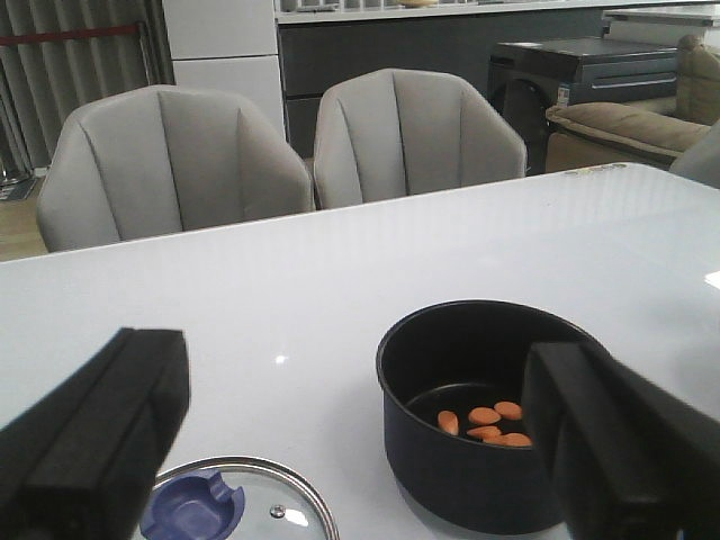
Could you estimate how far the point at (360,95) is from the camera (centimetres)? -> Relative to the camera, the point at (360,95) sits at a depth of 115.4 cm.
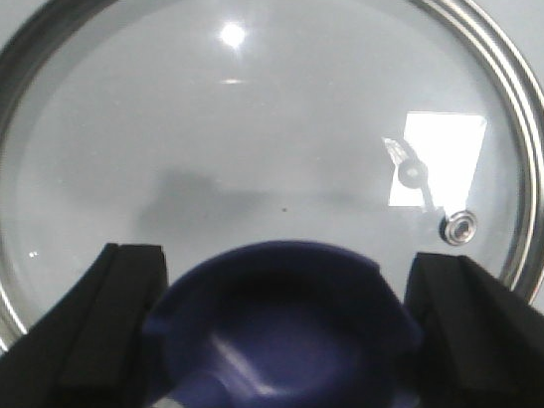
Could you estimate how far the point at (140,352) is from the camera (centimetres)? -> Relative to the camera, the point at (140,352) sits at a depth of 8.9 cm.
